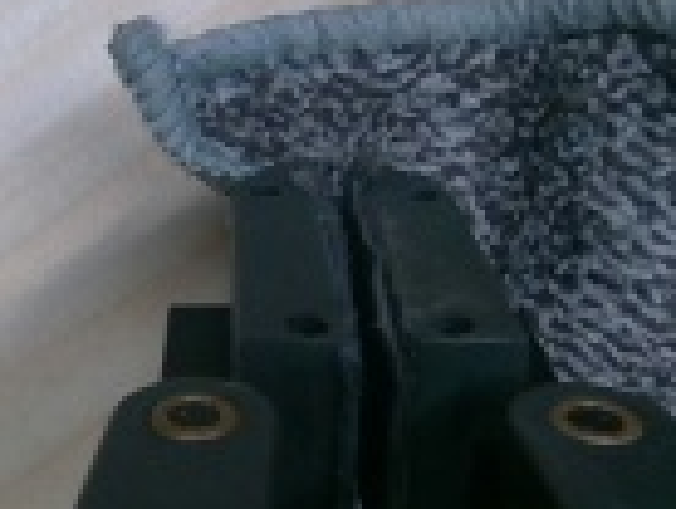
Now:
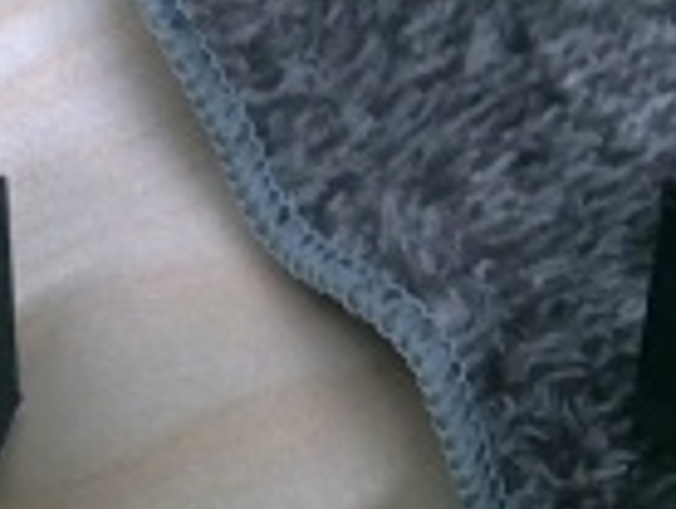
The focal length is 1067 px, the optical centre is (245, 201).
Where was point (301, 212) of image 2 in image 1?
moved
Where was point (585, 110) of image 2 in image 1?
moved
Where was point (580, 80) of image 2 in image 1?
moved
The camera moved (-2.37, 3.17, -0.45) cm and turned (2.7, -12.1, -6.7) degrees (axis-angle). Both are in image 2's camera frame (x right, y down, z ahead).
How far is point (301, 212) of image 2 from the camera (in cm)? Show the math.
In image 1: it moved, so can't triangulate
Estimated depth ≈ 11.3 cm
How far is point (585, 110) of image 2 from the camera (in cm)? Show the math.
In image 1: it moved, so can't triangulate
Estimated depth ≈ 11.8 cm
